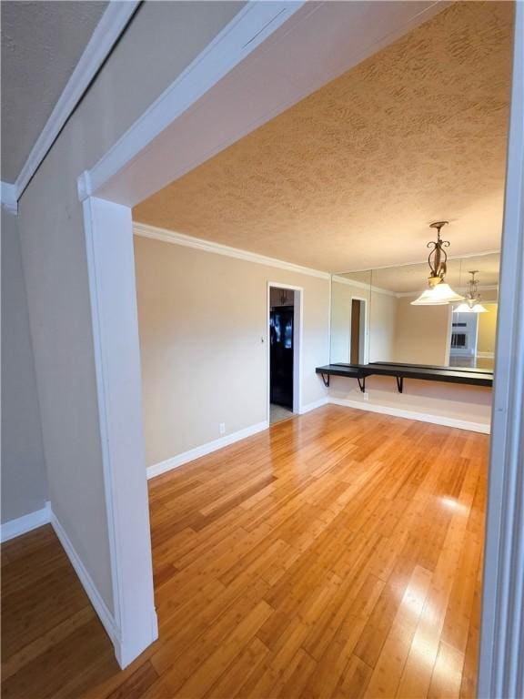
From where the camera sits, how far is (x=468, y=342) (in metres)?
3.87

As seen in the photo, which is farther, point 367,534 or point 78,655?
point 367,534

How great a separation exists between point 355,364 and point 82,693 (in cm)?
478

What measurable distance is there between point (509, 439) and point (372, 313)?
4778mm

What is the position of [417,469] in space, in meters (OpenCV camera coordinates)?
(1.61, 1.24, 2.97)

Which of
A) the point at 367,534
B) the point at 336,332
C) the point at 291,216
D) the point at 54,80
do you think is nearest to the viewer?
the point at 54,80

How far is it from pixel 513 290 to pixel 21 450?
2.85 metres

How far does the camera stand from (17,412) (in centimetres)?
209

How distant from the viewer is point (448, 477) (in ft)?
9.24

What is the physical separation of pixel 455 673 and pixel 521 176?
1932 mm

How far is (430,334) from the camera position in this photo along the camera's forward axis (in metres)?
4.26

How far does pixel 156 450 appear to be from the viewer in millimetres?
2857

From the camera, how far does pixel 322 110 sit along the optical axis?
1.26 meters

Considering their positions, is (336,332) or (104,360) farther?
(336,332)

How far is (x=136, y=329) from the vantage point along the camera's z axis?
127cm

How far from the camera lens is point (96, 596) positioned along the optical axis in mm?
1508

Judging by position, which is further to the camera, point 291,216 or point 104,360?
point 291,216

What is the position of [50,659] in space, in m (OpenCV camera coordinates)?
(-0.97, 1.42, 1.32)

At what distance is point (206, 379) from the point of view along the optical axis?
129 inches

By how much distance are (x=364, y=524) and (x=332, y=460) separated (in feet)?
3.21

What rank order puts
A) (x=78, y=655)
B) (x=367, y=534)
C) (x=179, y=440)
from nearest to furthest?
(x=78, y=655), (x=367, y=534), (x=179, y=440)

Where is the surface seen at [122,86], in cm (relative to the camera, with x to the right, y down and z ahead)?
(-44, -82, 90)

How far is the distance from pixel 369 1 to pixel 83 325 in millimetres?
1317
